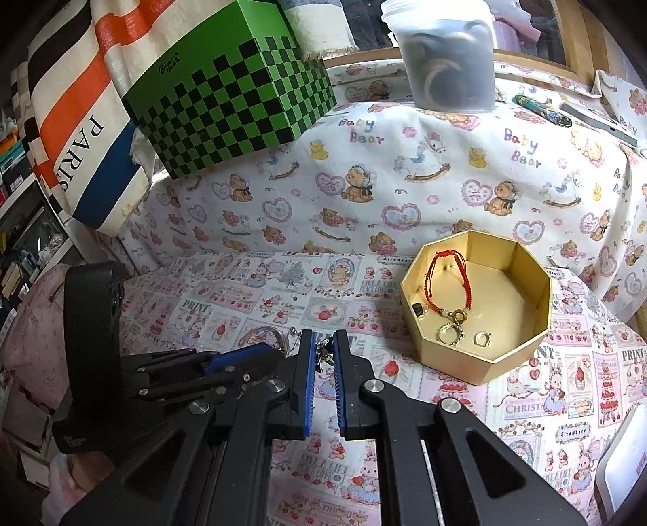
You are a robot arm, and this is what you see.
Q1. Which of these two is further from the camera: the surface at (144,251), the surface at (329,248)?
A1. the surface at (144,251)

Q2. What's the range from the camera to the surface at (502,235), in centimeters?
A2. approximately 18.9 centimetres

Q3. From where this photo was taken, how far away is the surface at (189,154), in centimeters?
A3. approximately 20.5 centimetres

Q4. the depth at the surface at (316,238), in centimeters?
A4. approximately 27.9 centimetres

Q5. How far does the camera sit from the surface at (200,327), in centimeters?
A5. approximately 25.0 centimetres

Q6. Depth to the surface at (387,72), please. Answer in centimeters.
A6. approximately 20.0 centimetres

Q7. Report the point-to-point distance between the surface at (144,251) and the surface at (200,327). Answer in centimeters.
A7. approximately 36.5 centimetres

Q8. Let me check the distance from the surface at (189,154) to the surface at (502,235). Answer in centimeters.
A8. approximately 31.8 centimetres

